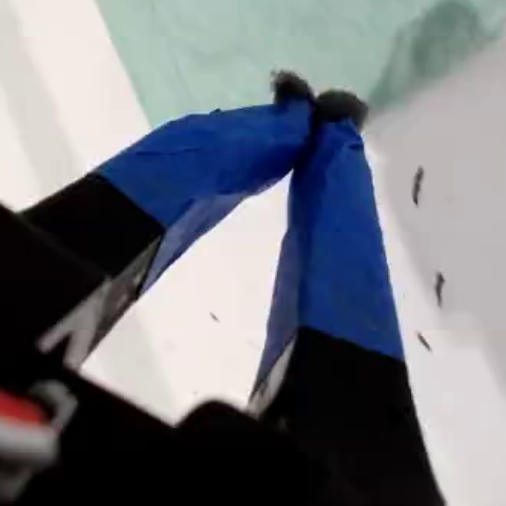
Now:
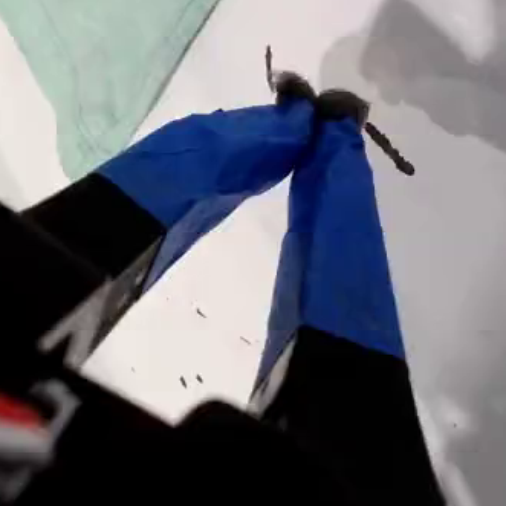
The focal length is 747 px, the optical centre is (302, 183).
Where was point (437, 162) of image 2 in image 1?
out of view
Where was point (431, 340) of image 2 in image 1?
out of view
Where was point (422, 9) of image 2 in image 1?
out of view
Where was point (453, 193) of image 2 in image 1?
out of view
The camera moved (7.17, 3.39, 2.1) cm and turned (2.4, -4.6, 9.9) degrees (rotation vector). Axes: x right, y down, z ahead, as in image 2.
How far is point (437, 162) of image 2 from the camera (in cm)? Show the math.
Match in image 1: out of view, so can't triangulate
Depth ≈ 16.6 cm
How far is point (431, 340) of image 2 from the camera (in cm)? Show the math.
Match in image 1: out of view, so can't triangulate
Depth ≈ 18.5 cm
